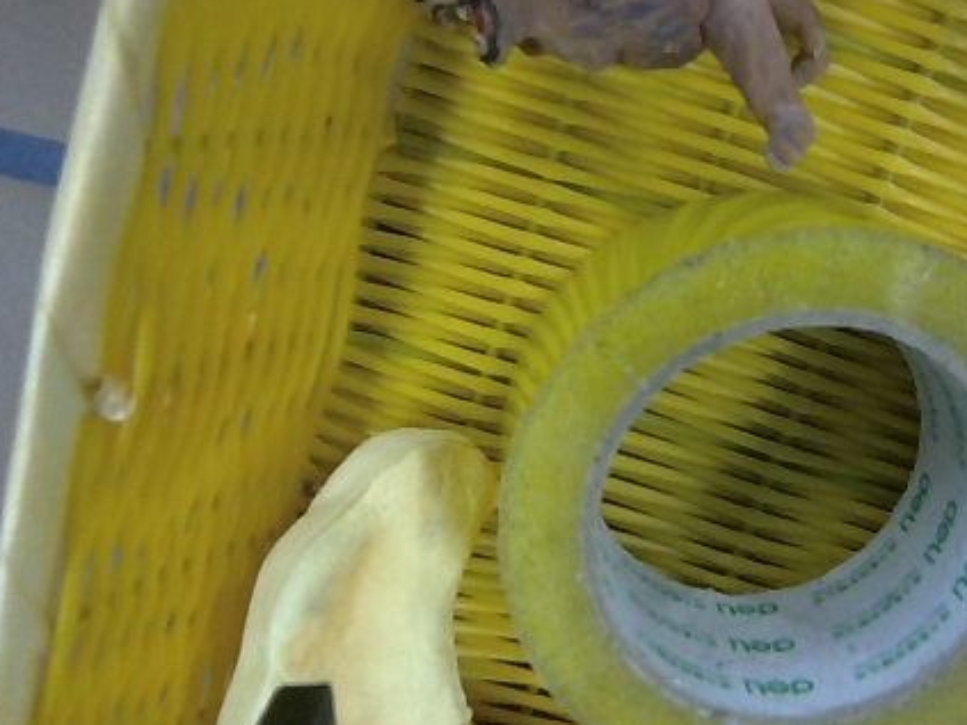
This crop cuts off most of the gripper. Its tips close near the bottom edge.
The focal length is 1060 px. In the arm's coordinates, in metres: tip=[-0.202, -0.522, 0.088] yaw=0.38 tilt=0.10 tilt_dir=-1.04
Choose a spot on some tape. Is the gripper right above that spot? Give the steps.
Tape: at (835, 682)
Going straight down, the gripper lands at: (630, 554)
Error right in the image ≈ 0.039 m
Error up in the image ≈ -0.023 m
Image right, in the arm's axes = (cos(yaw), sin(yaw)) = (cos(0.38), sin(0.38)) = (0.929, 0.371)
Image up, in the arm's axes = (-sin(yaw), cos(yaw)) = (-0.371, 0.929)
Move = error right × image right + error up × image up = 0.039 × (0.929, 0.371) + (-0.023) × (-0.371, 0.929) = (0.045, -0.007) m
Goal = tip + move = (-0.202, -0.522) + (0.045, -0.007) = (-0.157, -0.529) m
Distance to move = √(0.045² + (-0.007)²) = 0.046 m
Lined up (within 0.02 m)? 0.046 ≥ 0.02, so no
